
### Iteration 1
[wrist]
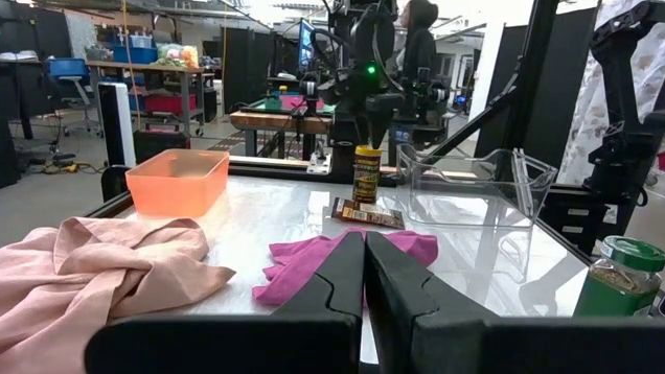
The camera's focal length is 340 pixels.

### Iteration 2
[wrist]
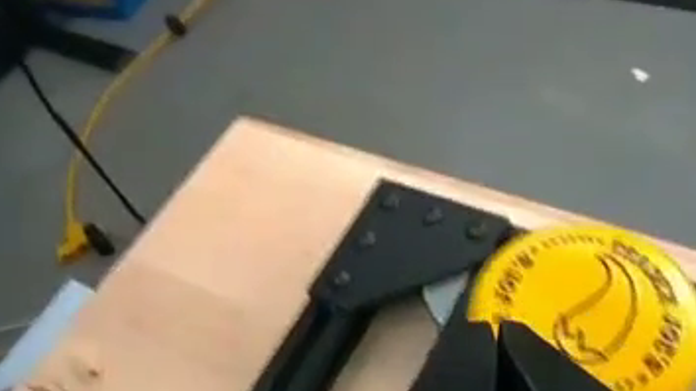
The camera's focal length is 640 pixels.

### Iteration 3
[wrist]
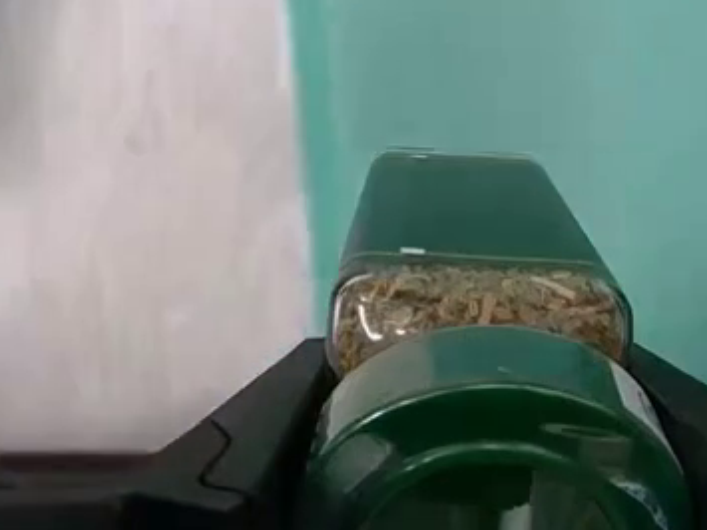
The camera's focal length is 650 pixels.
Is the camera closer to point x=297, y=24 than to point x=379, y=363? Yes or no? no
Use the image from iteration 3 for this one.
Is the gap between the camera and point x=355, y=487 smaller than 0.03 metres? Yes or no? no
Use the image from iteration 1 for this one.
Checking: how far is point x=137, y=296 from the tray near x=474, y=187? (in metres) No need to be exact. around 0.65 metres
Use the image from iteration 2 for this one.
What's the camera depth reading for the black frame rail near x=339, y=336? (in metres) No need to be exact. around 0.24 metres
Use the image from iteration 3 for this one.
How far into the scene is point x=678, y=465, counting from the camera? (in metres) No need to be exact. around 0.07 metres
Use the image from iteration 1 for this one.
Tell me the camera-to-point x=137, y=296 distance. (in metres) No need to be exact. around 0.32 metres
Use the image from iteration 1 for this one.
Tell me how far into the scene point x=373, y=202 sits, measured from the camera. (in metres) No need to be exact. around 0.64 metres
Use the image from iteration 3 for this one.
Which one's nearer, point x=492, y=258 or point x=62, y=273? point x=492, y=258
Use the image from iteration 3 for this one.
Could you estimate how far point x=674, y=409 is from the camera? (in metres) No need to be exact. around 0.08 metres
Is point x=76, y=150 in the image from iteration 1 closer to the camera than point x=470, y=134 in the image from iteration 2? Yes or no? no
